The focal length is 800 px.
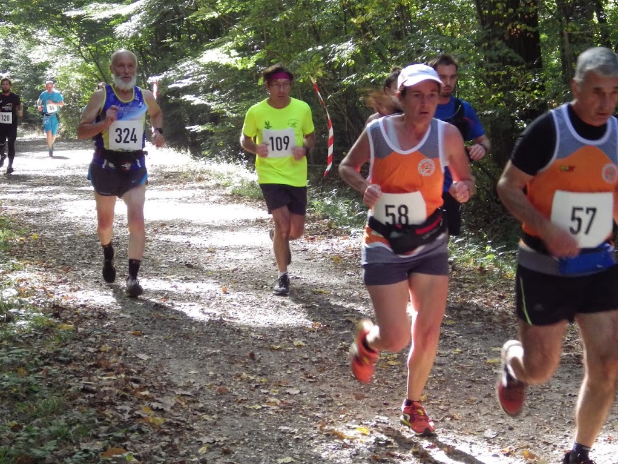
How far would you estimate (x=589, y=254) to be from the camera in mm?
4064

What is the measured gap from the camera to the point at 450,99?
6686 mm

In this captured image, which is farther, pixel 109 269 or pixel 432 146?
pixel 109 269

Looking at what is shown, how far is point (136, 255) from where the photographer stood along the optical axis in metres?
8.15

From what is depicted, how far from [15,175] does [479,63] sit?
12.9m

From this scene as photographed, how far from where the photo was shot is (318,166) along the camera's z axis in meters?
20.3

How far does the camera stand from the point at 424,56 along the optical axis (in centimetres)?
1118

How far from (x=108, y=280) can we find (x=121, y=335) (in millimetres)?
1931

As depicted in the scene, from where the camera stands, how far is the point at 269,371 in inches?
250

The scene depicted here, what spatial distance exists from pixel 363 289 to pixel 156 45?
22.2 meters

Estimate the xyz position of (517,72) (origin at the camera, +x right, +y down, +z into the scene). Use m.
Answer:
(2.92, -2.22, 11.16)

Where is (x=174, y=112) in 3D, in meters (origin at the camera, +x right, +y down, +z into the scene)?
(-4.79, -4.24, 28.49)

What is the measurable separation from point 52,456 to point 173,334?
9.17 feet

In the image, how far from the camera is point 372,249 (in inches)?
189

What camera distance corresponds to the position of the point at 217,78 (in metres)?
20.1

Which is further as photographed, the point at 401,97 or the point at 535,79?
the point at 535,79

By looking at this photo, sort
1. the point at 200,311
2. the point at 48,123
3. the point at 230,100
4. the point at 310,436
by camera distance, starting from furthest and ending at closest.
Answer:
the point at 48,123 > the point at 230,100 > the point at 200,311 > the point at 310,436

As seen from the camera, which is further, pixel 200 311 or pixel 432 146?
pixel 200 311

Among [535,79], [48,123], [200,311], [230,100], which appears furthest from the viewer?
[48,123]

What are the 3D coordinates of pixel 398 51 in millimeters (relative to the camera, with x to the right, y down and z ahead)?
(1354, -2722, 12053)

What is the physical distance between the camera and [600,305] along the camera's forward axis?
4079 millimetres

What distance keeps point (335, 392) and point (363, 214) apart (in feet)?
27.4

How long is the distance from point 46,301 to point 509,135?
7604 millimetres
